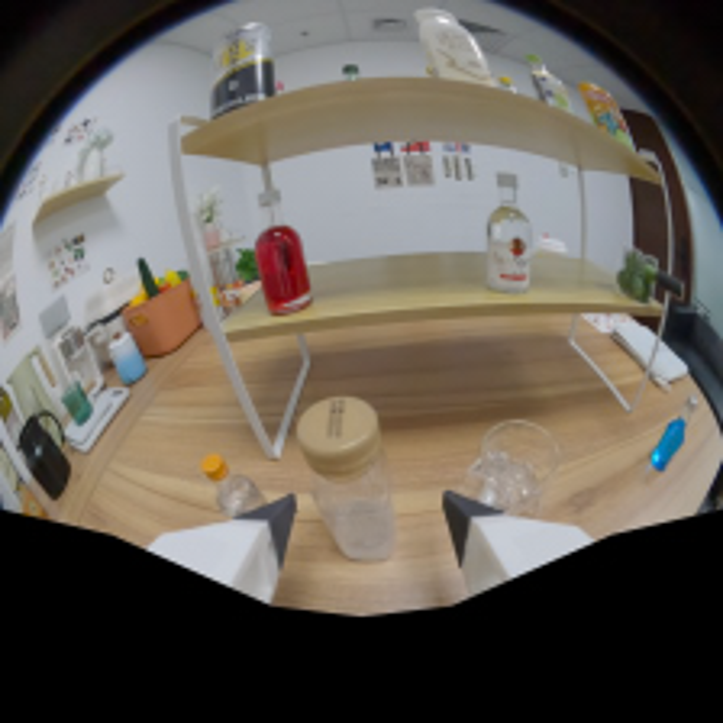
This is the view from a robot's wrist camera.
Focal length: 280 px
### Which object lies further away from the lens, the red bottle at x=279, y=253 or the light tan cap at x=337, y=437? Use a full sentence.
Measured from the camera, the farther of the red bottle at x=279, y=253 and the light tan cap at x=337, y=437 is the red bottle.

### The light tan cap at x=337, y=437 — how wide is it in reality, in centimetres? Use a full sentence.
A gripper closing on the light tan cap at x=337, y=437 needs an opening of about 3.5 cm.

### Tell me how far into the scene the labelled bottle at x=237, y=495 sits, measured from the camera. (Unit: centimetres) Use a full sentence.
From the lens, the labelled bottle at x=237, y=495 is about 18.1 cm away.

